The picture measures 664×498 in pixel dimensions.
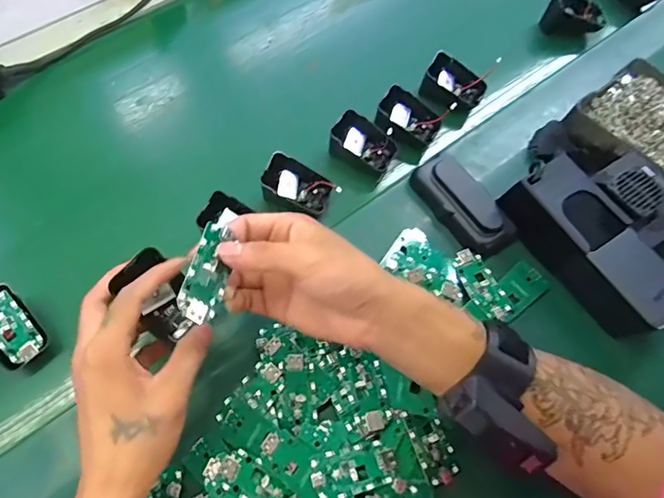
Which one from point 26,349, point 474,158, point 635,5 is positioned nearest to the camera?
point 26,349

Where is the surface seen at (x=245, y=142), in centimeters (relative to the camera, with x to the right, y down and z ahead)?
(-14.0, -16.9, 69.5)

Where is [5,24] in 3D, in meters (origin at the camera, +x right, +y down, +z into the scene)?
(-0.449, -0.309, 0.548)

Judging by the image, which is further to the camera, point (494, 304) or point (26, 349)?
point (494, 304)

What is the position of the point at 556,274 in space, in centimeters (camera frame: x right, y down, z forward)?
(20.3, 2.1, 45.8)

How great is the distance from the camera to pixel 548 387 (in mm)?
327

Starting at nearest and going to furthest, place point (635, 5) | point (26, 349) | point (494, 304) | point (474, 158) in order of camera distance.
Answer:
1. point (26, 349)
2. point (494, 304)
3. point (474, 158)
4. point (635, 5)

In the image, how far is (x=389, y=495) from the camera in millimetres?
358

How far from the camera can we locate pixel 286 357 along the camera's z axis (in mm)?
378

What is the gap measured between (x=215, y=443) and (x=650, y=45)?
25.66 inches

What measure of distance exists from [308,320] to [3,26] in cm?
60.1

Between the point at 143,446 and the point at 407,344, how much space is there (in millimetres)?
175

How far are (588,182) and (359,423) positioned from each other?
294 millimetres

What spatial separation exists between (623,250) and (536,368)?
16.6cm

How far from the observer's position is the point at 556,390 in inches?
12.92

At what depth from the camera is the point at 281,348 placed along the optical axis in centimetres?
38.2

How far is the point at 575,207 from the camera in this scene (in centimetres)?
43.1

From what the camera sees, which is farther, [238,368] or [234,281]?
[238,368]

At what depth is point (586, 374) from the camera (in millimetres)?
340

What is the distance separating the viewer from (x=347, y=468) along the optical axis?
0.357m

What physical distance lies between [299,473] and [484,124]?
0.391m

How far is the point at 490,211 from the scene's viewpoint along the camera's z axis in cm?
45.2

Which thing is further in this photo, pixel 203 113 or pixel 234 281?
pixel 203 113
